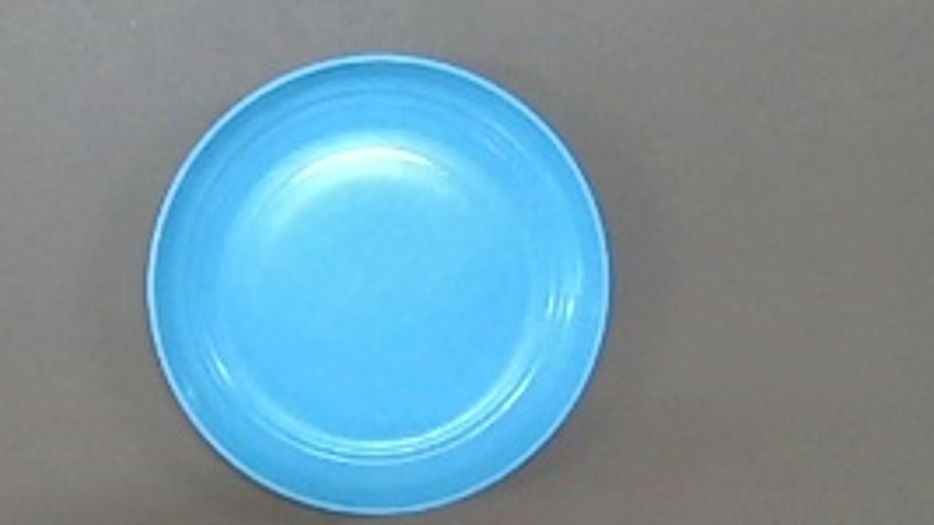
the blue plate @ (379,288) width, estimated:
20.0 centimeters
